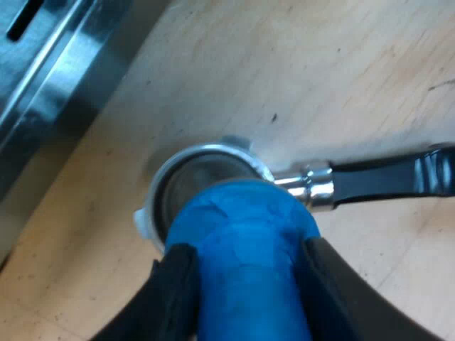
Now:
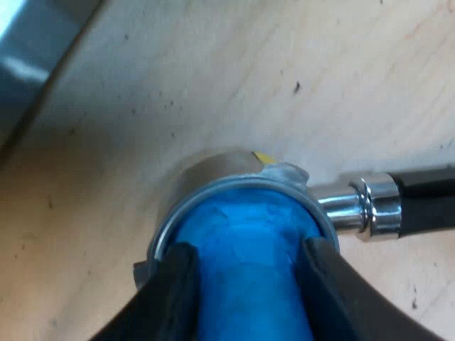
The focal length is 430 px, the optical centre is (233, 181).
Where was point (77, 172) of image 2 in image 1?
[112, 183]
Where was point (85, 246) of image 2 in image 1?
[117, 237]
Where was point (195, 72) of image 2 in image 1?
[197, 109]
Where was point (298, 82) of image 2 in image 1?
[275, 113]
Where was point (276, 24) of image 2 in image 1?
[257, 73]
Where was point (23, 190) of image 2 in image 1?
[73, 196]
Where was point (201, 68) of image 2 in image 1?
[202, 106]
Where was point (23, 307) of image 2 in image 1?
[72, 283]
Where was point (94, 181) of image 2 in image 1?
[124, 190]
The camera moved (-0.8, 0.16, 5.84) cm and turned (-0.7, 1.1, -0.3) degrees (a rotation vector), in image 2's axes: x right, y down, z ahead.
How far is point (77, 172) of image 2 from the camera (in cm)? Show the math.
Match in image 1: (112, 183)
Lens distortion: small
With the camera's turn undone = (112, 183) rotated by (0.7, -1.1, 0.3) degrees = (103, 177)
Shift in x = 103 - 77 = 26 px
Pixels from centre = 103 - 233 = -130 px
Depth = (focal length * move right - pixels from centre * move ahead) / shift = (430 * (-0.8) - (-130) * 5.84) / 26 = (-344 - (-759.2)) / 26 = 415.2 / 26 = 16.0 cm
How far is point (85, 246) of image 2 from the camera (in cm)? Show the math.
Match in image 1: (117, 237)
Lens distortion: small
With the camera's turn undone = (117, 237) rotated by (0.7, -1.1, 0.3) degrees = (108, 231)
Shift in x = 108 - 85 = 23 px
Pixels from centre = 108 - 233 = -125 px
Depth = (focal length * move right - pixels from centre * move ahead) / shift = (430 * (-0.8) - (-125) * 5.84) / 23 = (-344 - (-730)) / 23 = 386 / 23 = 16.8 cm
